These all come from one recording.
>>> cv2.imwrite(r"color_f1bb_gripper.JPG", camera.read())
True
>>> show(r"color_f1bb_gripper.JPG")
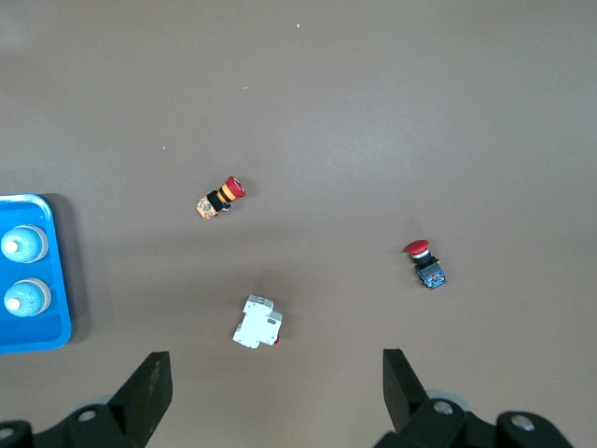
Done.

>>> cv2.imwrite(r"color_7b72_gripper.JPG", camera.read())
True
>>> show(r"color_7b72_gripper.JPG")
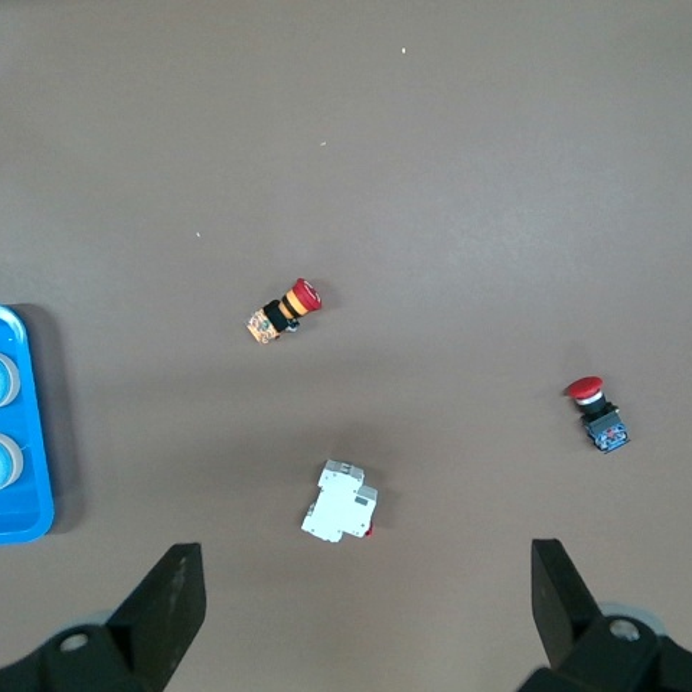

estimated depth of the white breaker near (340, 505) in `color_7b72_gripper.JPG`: 59.6 centimetres
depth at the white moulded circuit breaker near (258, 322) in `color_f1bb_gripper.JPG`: 59.2 centimetres
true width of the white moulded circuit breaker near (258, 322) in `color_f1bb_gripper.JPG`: 6.4 centimetres
